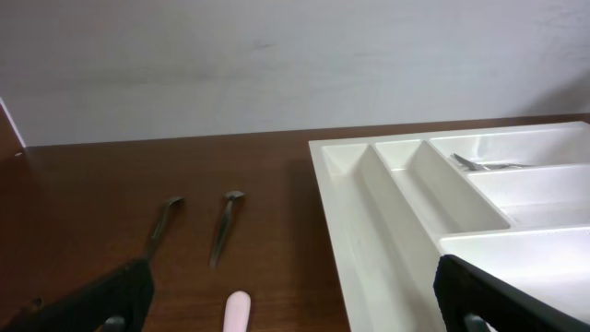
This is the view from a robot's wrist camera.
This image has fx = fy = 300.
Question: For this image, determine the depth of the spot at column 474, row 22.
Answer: 54.0 centimeters

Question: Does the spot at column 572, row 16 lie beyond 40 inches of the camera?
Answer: no

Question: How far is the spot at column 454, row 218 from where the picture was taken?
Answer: 37.3 centimeters

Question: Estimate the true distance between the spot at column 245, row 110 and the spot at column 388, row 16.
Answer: 31.7 centimeters

